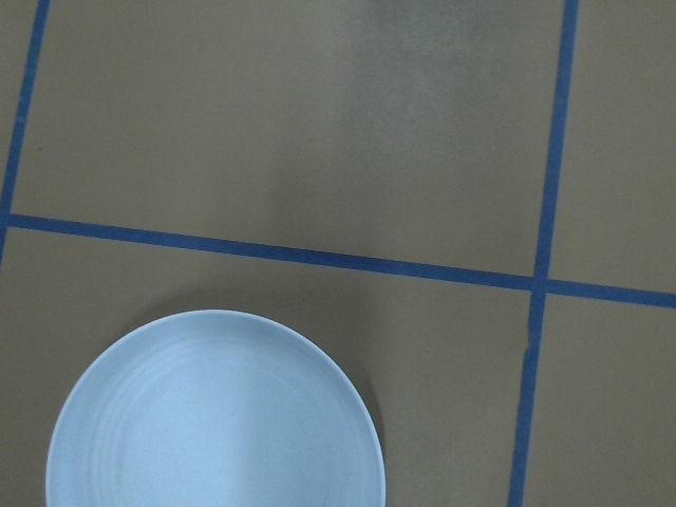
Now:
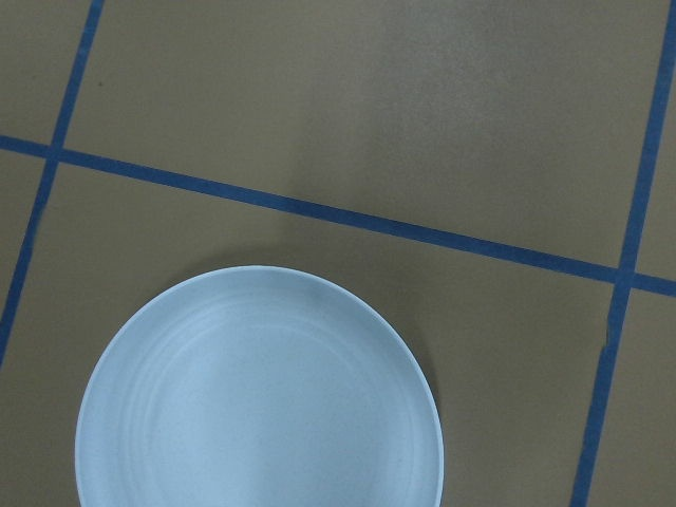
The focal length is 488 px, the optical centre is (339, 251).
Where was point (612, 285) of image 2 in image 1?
[529, 293]
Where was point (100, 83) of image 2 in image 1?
[40, 149]
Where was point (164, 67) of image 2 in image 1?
[98, 127]
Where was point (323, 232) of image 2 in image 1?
[262, 269]
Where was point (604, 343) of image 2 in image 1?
[527, 347]
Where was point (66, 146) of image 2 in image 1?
[13, 211]
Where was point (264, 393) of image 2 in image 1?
[221, 425]
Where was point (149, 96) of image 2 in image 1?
[87, 157]
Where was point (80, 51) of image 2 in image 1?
[18, 119]
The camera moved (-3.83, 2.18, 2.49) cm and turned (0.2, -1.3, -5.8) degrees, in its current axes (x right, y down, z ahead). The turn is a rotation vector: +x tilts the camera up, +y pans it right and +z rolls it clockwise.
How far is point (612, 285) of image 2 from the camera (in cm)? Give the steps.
Match in image 1: (529, 293)
Lens distortion: small
Corrected for the turn = (529, 293) rotated by (-0.2, 1.3, 5.8) degrees = (537, 315)
Disparity in x = 537 - 612 = -75 px
Pixels from centre = 537 - 339 = 198 px
Depth = (focal length * move right - pixels from centre * move ahead) / disparity = (488 * (-3.83) - 198 * 2.49) / (-75) = (-1869.04 - 493.02) / (-75) = -2362.06 / (-75) = 31.5 cm
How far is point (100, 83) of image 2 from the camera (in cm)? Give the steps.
Match in image 1: (40, 149)
Lens distortion: small
Corrected for the turn = (40, 149) rotated by (-0.2, 1.3, 5.8) degrees = (67, 123)
Disparity in y = 123 - 83 = 40 px
Pixels from centre = 123 - 251 = -128 px
Depth = (focal length * move down - pixels from centre * move ahead) / disparity = (488 * 2.18 - (-128) * 2.49) / 40 = (1063.84 - (-318.72)) / 40 = 1382.56 / 40 = 34.6 cm
